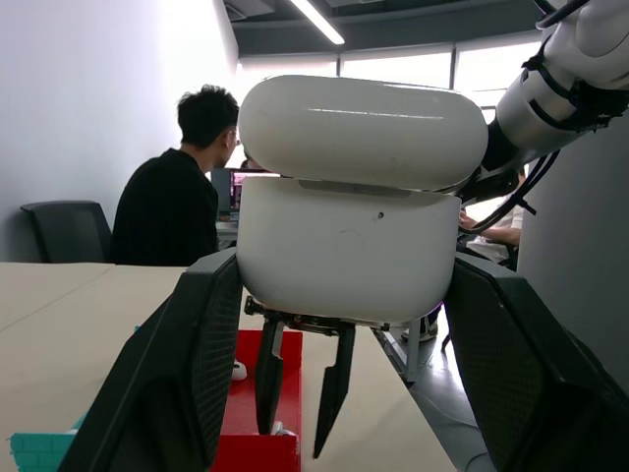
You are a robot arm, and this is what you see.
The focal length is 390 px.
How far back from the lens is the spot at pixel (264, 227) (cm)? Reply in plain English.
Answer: The camera sees the spot at pixel (264, 227) at a depth of 8.8 cm.
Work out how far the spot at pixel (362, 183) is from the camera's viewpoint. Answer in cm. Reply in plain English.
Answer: In this image, the depth of the spot at pixel (362, 183) is roughly 8.2 cm.
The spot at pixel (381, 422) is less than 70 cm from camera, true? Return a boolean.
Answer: True
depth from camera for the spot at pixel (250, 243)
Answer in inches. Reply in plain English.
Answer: The spot at pixel (250, 243) sits 3.5 in from the camera.
